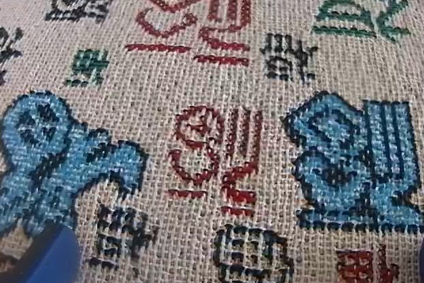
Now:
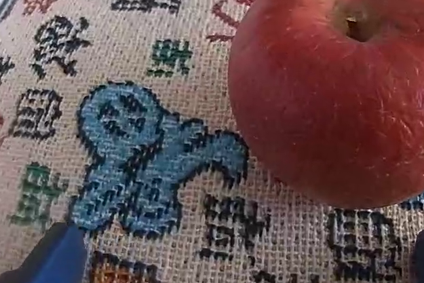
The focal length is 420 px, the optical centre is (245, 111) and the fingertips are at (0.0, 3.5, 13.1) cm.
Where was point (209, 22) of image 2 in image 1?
[131, 31]
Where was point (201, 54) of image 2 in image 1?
[117, 64]
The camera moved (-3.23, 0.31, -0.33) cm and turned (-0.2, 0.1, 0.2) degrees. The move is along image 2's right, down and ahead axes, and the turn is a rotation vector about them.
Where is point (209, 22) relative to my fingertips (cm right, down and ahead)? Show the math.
Match in image 1: (131, 31)
Lens distortion: small
Without the rotation = (131, 31) rotated by (0.2, -0.1, -0.2) degrees = (130, 30)
Disparity in x = 130 - 209 = -79 px
Pixels from centre = 130 - 245 = -115 px
Depth = (focal length * move right - pixels from centre * move ahead) / disparity = (420 * (-3.23) - (-115) * (-0.33)) / (-79) = (-1356.6 - 37.95) / (-79) = -1394.55 / (-79) = 17.7 cm
Right of the camera = (x - centre x) * depth / focal length = (209 - 245) * 17.7 / 420 = -1.5 cm
Down from the camera = (y - centre y) * depth / focal length = (22 - 111) * 17.7 / 420 = -3.8 cm
From the fingertips = (right, down, depth) - fingertips = (-1.5, -3.8, 17.7) - (0.0, 3.5, 13.1) = (-1.5, -7.3, 4.6) cm
If I closed now, would that point be between the fingertips? no
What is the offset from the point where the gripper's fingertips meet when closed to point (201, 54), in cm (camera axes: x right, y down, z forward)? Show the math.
Match in image 1: (117, 64)
Lens distortion: small
Without the rotation = (117, 64) rotated by (0.2, -0.1, -0.2) degrees = (116, 63)
Disparity in x = 116 - 201 = -85 px
Pixels from centre = 116 - 245 = -129 px
Depth = (focal length * move right - pixels from centre * move ahead) / disparity = (420 * (-3.23) - (-129) * (-0.33)) / (-85) = (-1356.6 - 42.57) / (-85) = -1399.17 / (-85) = 16.5 cm
Right of the camera = (x - centre x) * depth / focal length = (201 - 245) * 16.5 / 420 = -1.7 cm
Down from the camera = (y - centre y) * depth / focal length = (54 - 111) * 16.5 / 420 = -2.2 cm
From the fingertips = (right, down, depth) - fingertips = (-1.7, -2.2, 16.5) - (0.0, 3.5, 13.1) = (-1.7, -5.7, 3.4) cm
If I closed now, would that point be between the fingertips? no
